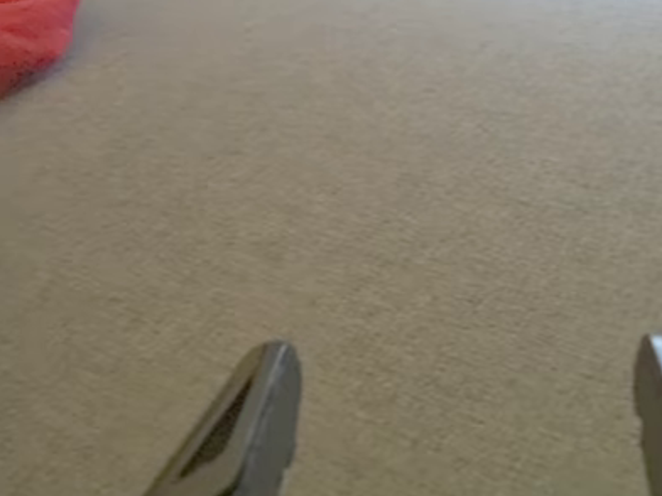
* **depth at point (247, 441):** 0.090 m
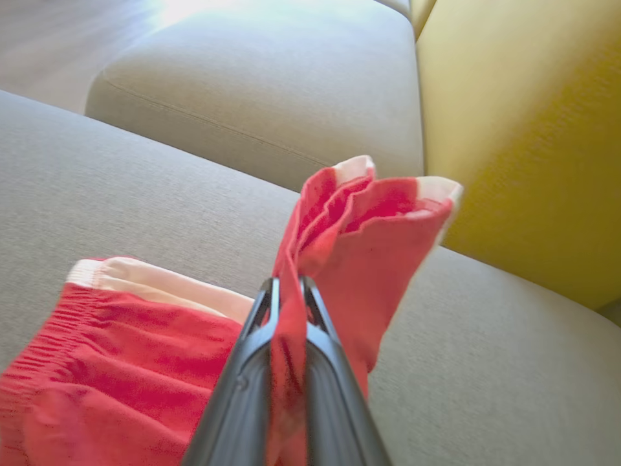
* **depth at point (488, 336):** 0.275 m
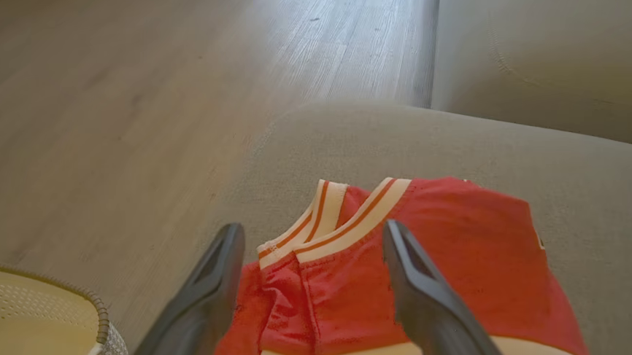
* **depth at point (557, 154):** 0.319 m
